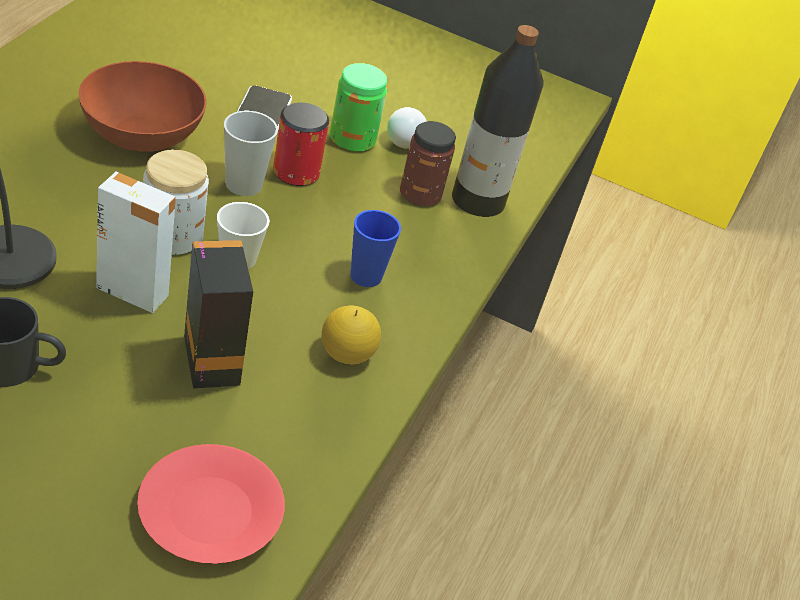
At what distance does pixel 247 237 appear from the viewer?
1.64 meters

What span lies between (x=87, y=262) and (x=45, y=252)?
5.8 cm

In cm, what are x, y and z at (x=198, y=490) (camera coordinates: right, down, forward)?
(-23.6, 22.3, 140.2)

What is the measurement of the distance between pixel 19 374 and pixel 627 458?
1.34 meters

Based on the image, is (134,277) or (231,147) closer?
(134,277)

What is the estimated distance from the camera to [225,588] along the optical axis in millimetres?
1319

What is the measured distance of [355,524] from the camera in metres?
2.17

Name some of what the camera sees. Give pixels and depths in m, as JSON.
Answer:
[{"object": "cup", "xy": [243, 227], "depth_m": 1.703}, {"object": "bowl", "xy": [142, 104], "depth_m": 1.908}]

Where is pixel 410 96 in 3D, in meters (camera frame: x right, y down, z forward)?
(0.018, -0.356, 2.090)

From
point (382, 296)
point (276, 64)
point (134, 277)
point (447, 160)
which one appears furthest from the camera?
point (276, 64)

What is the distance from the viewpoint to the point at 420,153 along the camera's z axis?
5.918ft

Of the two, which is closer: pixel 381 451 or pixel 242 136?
pixel 381 451

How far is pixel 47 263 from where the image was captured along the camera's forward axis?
1.60m

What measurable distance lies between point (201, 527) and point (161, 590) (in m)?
0.09

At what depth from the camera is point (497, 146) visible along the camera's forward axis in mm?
1789

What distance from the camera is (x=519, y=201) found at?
1929 mm

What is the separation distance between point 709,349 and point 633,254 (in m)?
0.33

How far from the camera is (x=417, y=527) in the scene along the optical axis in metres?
2.19
